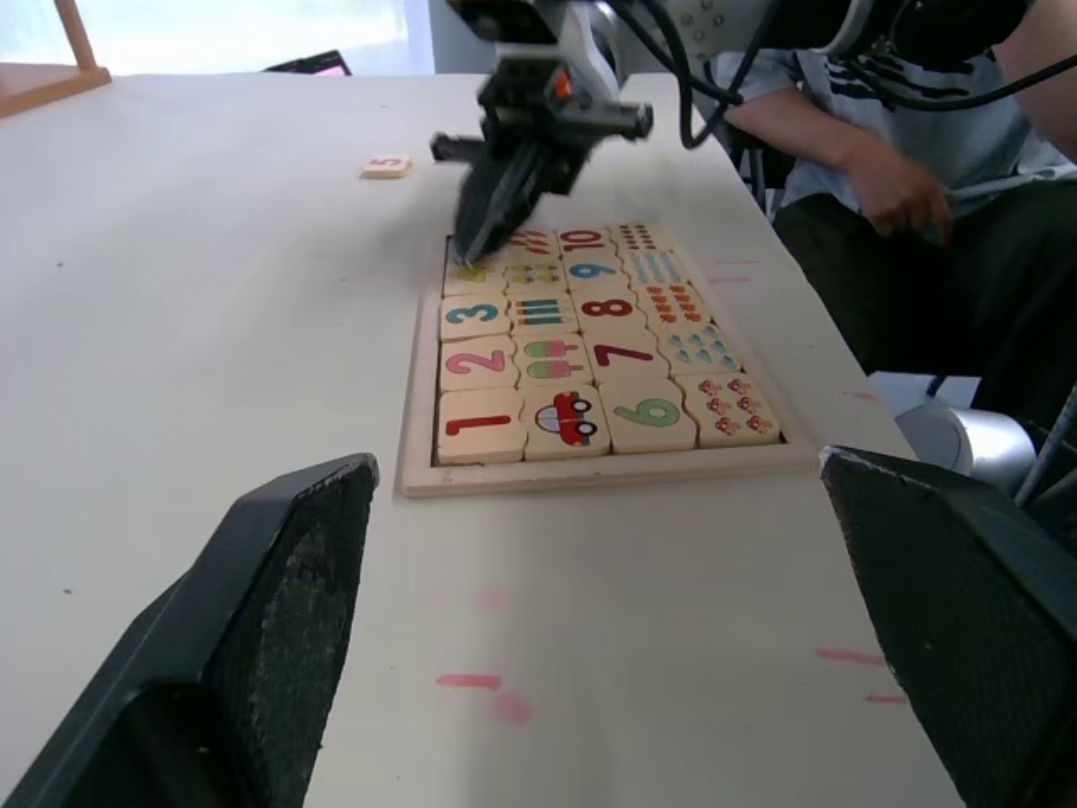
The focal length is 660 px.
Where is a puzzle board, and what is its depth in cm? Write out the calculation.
Location: (581, 361)
Endpoints: (410, 368), (748, 346)
Size in the image = sqrt((748 - 410)^2 + (368 - 346)^2) = 339 px
Actual size: about 13.2 cm
Depth = focal length * actual size / size in the image = 660 * 13.2 / 339 = 25.7 cm
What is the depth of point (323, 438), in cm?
21.7
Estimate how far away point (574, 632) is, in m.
0.160
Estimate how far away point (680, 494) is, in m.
0.198
